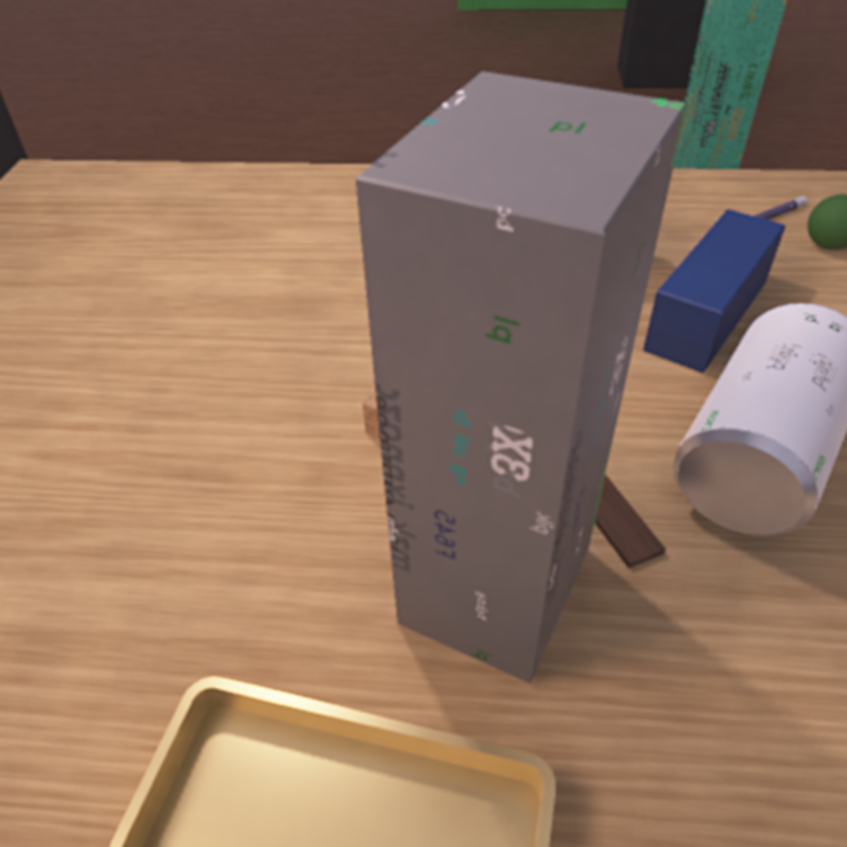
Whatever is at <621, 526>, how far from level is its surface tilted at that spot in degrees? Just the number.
0
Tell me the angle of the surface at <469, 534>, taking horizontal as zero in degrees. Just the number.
90
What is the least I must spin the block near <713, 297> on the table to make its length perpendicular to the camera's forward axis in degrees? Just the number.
54
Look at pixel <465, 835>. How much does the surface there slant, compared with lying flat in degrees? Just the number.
0
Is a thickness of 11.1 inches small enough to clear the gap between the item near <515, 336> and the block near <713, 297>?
No
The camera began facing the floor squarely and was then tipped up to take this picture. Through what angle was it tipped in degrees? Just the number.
45
